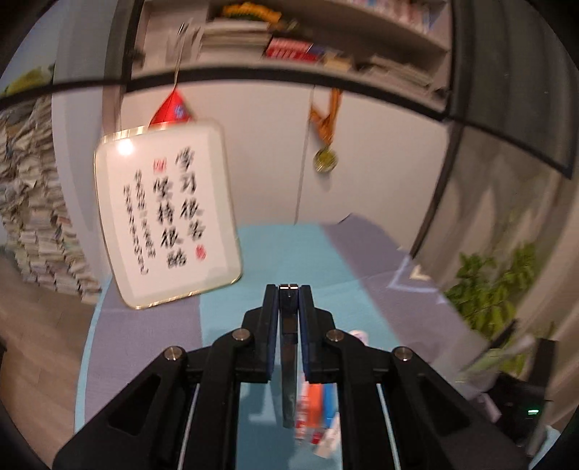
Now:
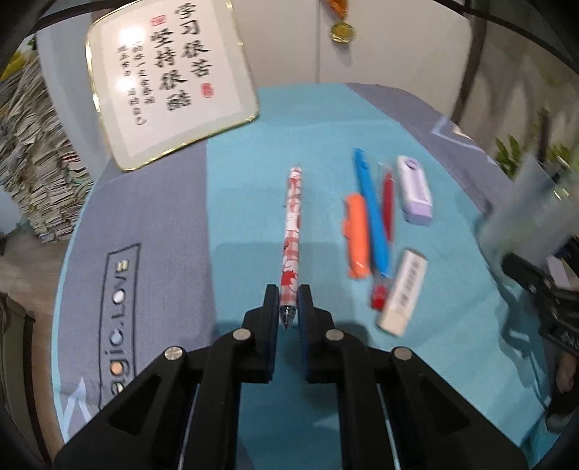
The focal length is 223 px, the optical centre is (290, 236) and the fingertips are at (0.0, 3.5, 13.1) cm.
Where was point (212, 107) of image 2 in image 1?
[204, 268]
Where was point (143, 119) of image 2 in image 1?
[146, 268]
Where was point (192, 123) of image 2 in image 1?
[187, 281]
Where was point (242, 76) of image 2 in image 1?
[230, 240]
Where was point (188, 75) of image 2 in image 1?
[185, 236]
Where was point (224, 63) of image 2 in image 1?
[216, 227]
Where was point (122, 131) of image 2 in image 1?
[128, 274]
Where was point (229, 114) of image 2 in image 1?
[218, 276]
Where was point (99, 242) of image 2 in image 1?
[113, 366]
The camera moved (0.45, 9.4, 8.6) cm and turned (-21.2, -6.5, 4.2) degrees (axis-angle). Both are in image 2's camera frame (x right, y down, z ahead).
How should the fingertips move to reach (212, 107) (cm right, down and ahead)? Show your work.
Same point in image 1: (204, 268)
Lens distortion: too large to triangulate
Depth ≈ 21.9 cm
Right of the camera ≈ -9.3 cm
Down from the camera ≈ -15.3 cm
From the fingertips = (right, down, depth) - fingertips = (-9.3, -15.3, 21.9) - (0.0, 3.5, 13.1) = (-9.3, -18.8, 8.8) cm
Between the fingers? no
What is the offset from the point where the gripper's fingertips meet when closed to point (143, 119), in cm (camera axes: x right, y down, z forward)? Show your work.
Same point in image 1: (146, 268)
Lens distortion: too large to triangulate
Depth ≈ 18.7 cm
Right of the camera ≈ -16.8 cm
Down from the camera ≈ -13.4 cm
From the fingertips = (right, down, depth) - fingertips = (-16.8, -13.4, 18.7) - (0.0, 3.5, 13.1) = (-16.8, -16.9, 5.6) cm
Between the fingers? no
